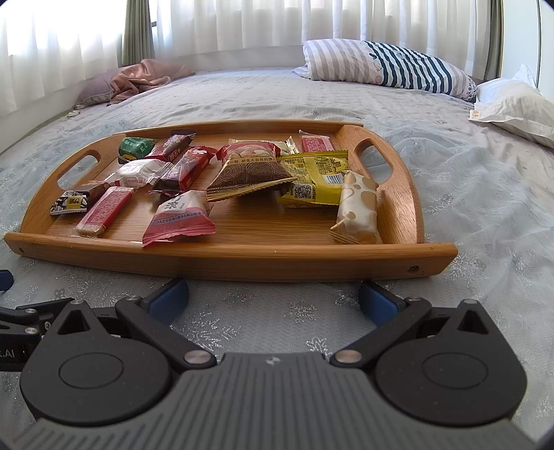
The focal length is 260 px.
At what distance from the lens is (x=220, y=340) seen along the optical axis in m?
0.121

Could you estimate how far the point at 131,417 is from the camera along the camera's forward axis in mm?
34

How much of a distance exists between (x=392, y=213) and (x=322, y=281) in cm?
6.4

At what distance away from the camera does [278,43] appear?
1.288 metres

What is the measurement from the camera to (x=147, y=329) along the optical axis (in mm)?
67

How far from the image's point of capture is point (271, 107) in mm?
471

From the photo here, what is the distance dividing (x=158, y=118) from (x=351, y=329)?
1.779ft

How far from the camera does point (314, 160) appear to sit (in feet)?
0.649

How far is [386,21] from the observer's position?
108.0cm

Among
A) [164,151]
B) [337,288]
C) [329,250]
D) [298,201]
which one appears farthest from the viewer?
[164,151]

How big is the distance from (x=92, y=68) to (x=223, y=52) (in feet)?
2.663

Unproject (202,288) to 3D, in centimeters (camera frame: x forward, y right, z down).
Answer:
(14.0, -4.1, 3.8)

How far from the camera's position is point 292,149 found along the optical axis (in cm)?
24.3

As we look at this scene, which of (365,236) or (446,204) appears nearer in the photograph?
(365,236)

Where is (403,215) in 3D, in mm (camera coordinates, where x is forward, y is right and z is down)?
(145, 79, -4)

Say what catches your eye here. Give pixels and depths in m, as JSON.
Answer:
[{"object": "brown spiral-patterned packet", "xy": [247, 178], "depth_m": 0.171}, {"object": "red peanut packet", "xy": [249, 152], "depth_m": 0.177}, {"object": "yellow packet", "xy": [317, 180], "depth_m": 0.176}, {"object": "pink-and-white packet", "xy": [181, 218], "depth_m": 0.134}]

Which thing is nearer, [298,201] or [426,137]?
[298,201]

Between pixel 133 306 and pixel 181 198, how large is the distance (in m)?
0.083
